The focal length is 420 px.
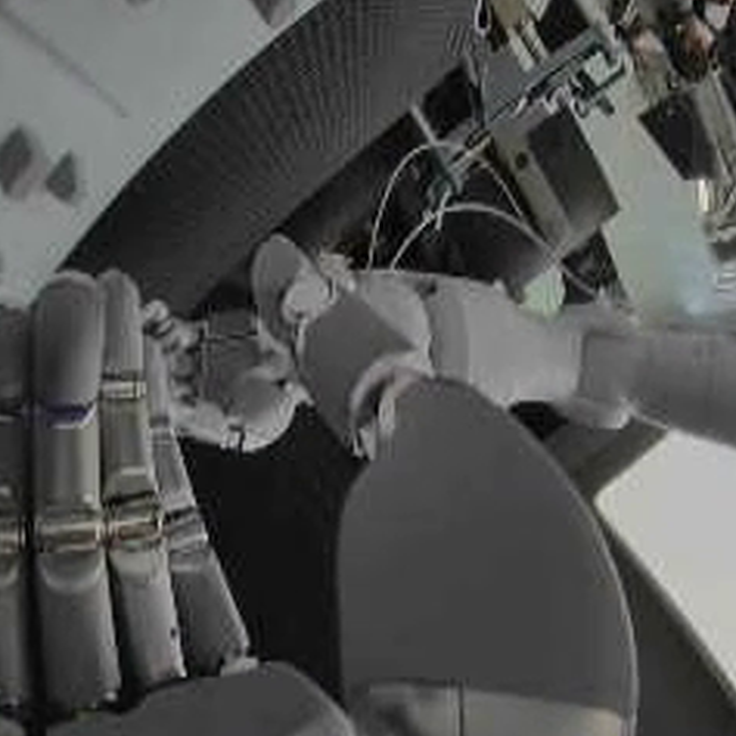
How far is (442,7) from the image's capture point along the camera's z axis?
38.3 centimetres

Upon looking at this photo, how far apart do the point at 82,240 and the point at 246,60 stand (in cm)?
15.3

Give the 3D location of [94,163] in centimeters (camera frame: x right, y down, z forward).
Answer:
(-14.7, -9.8, 19.4)

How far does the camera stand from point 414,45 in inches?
16.80

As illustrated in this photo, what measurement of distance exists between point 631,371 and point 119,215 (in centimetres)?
52.6

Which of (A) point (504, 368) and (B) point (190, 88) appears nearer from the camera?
(B) point (190, 88)

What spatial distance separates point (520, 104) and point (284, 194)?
952mm

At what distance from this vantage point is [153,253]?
38.4 cm

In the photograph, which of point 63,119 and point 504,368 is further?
point 504,368

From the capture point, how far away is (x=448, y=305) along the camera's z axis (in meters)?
0.390

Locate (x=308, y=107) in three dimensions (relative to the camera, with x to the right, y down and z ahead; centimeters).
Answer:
(-4.8, -20.0, 37.7)

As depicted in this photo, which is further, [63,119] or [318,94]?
[318,94]

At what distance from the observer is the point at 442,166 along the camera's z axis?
3.750ft

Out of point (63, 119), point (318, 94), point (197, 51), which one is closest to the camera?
point (63, 119)

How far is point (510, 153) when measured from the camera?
3.765 feet

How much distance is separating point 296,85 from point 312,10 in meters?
0.084

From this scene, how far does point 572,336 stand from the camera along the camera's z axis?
0.462m

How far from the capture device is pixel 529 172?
115.3cm

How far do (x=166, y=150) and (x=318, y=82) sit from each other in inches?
6.18

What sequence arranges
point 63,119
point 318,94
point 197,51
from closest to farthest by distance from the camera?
point 63,119
point 197,51
point 318,94

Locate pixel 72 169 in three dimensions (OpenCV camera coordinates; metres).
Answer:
(-0.135, -0.082, 0.161)

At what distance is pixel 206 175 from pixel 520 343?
323 mm

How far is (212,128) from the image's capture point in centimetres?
28.1
